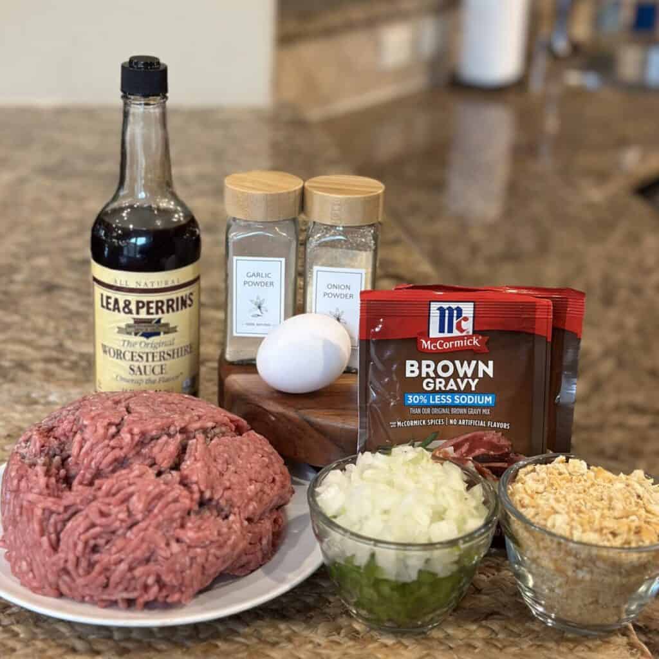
Question: how long the glass spice jar at <341, 248> in real life
I need it in metres.
Answer: 0.111 m

Question: Width across the glass bowl at <401, 566>, please. I need it in metres.
Answer: 0.087 m

Question: What's the glass spice jar at <341, 248>'s width (metres)?
Answer: 0.041 m

